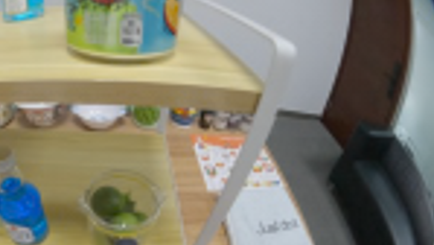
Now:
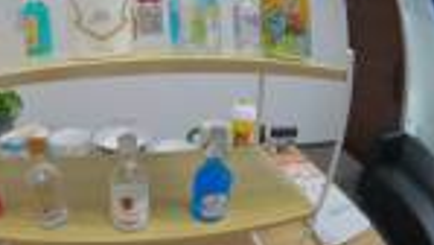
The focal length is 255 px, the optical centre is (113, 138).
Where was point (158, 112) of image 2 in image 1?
hidden
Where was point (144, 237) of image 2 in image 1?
out of view
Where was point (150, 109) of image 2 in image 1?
hidden
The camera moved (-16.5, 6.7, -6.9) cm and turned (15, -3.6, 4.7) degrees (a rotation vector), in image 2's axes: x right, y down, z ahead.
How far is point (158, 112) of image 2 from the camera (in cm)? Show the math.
Match in image 1: hidden, so can't triangulate
Depth ≈ 210.7 cm
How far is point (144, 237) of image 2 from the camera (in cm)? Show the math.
Match in image 1: out of view, so can't triangulate
Depth ≈ 24.2 cm
